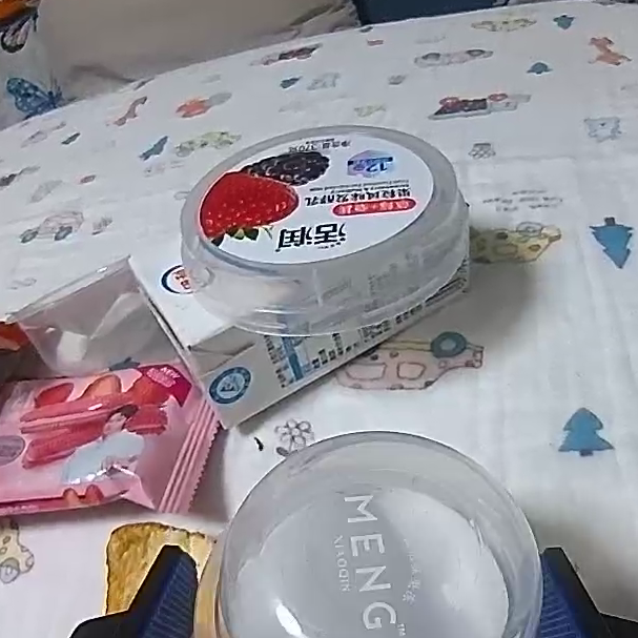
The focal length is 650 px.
Operator: Is the yoghurt tub at [326, 231] less wide than 40 mm? (Y/N)
Robot: N
Operator: Which vertical direction in the image is the white carton at [252, 368] from the yoghurt tub at [326, 231]? Answer up or down.
Robot: Down
